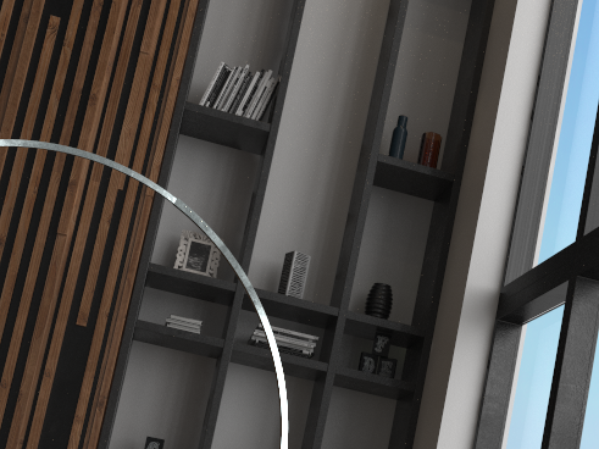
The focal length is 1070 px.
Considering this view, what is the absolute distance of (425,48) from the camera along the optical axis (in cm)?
603

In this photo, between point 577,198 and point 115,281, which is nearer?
point 577,198

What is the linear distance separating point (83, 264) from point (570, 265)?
2.16m

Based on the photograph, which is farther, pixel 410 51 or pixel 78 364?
pixel 410 51

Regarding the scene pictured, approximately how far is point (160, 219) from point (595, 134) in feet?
7.38

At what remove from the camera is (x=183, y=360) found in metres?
5.33

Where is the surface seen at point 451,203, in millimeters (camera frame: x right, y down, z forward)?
(766, -102, 5445)

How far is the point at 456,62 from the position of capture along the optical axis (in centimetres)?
604

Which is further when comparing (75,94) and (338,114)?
(338,114)

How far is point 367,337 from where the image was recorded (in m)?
5.48

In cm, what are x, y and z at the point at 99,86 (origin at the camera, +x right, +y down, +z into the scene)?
(-91, -61, 510)

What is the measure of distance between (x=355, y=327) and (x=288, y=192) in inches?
32.5

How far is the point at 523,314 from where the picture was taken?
4658mm

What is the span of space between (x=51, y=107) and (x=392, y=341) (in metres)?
1.98

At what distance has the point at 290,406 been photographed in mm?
5360

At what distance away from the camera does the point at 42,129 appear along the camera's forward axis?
504 centimetres

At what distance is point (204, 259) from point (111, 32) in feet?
3.67

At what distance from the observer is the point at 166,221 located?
552 centimetres

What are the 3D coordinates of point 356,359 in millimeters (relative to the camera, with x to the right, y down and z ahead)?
(295, 691, 5484)

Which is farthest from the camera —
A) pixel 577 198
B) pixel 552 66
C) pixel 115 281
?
pixel 552 66

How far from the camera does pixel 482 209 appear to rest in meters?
5.00

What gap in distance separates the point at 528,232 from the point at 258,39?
1.85m

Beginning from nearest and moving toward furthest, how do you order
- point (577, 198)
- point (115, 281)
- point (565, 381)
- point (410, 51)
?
point (565, 381), point (577, 198), point (115, 281), point (410, 51)
